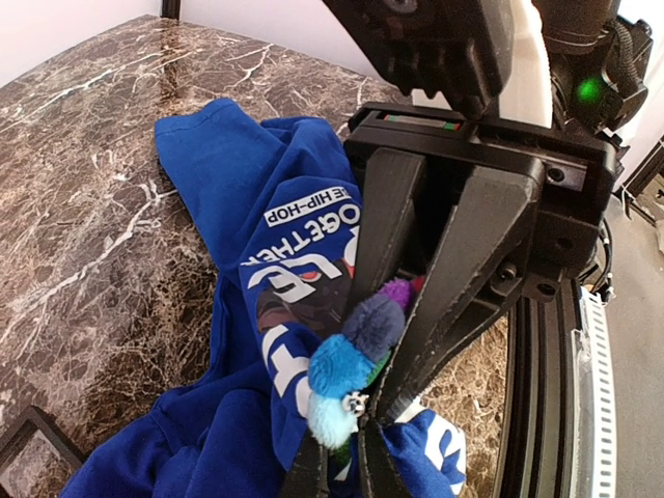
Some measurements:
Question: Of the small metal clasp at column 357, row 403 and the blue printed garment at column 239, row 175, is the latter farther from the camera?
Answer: Yes.

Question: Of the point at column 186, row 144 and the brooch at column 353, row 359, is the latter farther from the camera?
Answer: No.

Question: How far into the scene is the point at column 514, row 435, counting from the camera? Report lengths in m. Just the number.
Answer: 0.229

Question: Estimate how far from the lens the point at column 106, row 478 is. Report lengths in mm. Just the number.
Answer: 129

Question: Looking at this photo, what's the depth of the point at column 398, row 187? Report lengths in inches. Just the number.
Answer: 4.3

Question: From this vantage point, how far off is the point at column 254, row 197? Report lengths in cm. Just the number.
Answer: 26.6

